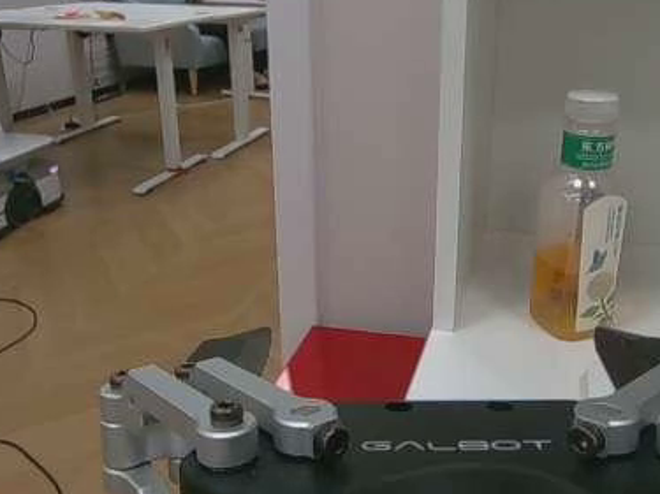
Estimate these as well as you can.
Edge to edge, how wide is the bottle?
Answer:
6.4 cm
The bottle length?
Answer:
20.4 cm
